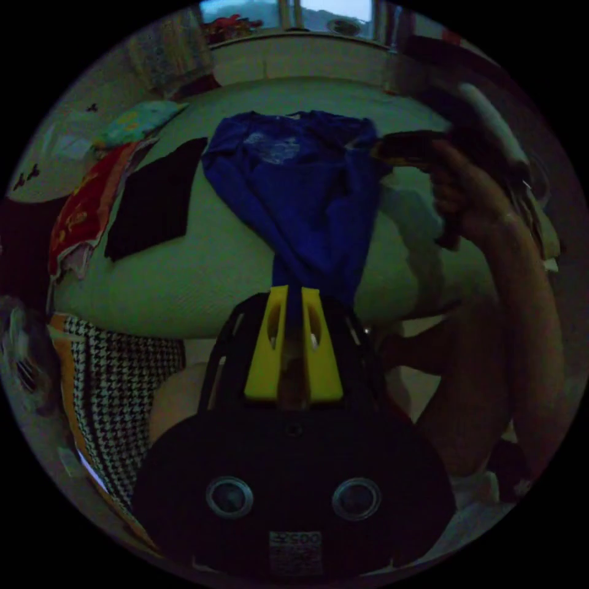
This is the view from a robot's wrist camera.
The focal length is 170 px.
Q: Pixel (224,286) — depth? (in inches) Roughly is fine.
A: 16
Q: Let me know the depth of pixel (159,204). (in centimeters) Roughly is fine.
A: 42
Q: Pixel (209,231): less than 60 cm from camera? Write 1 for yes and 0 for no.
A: 1
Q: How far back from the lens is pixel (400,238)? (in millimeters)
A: 368
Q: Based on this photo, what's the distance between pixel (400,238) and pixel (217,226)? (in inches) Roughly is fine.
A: 19
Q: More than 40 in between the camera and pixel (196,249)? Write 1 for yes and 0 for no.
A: 0
